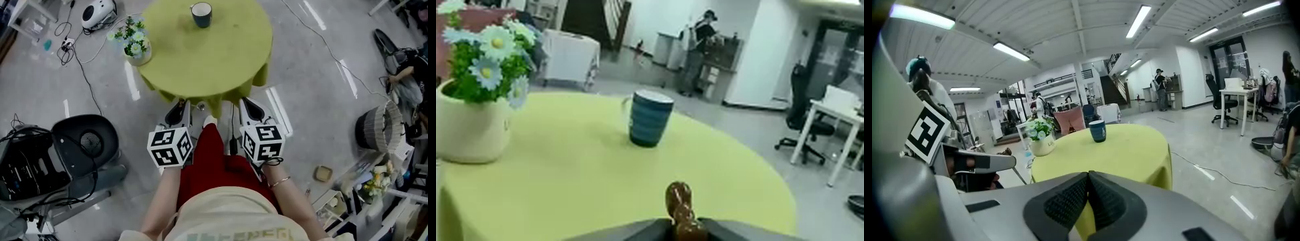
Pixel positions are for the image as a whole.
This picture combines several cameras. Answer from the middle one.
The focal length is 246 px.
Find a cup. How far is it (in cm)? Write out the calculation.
Position in the image: (650, 119)
Edges: (629, 114), (667, 123)
Apparent size = √((667 - 629)² + (123 - 114)²) = 39 px
Real size ≈ 7.3 cm
Distance from the camera = focal length · real size / apparent size = 246 · 7.3 / 39 = 46.0 cm
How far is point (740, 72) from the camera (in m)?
5.01
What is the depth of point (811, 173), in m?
2.79
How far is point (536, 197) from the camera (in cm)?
25.1
